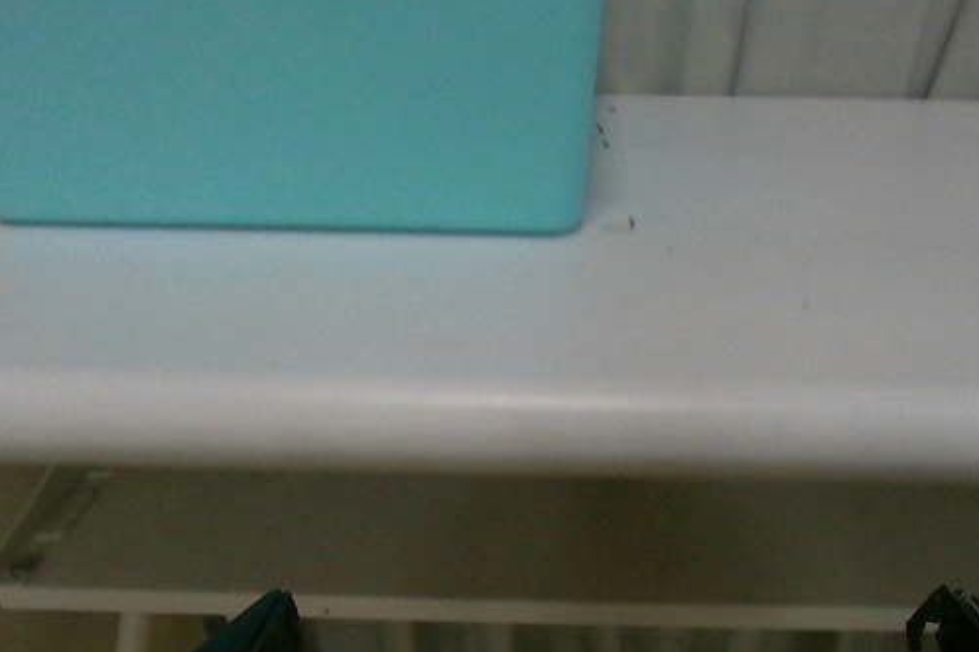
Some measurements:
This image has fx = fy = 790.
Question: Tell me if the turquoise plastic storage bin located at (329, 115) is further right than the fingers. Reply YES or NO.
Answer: NO

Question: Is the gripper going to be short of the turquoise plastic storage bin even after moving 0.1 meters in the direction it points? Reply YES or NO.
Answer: YES

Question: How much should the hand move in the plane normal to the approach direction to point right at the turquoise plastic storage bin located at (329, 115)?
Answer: left 0.087 meters and up 0.024 meters

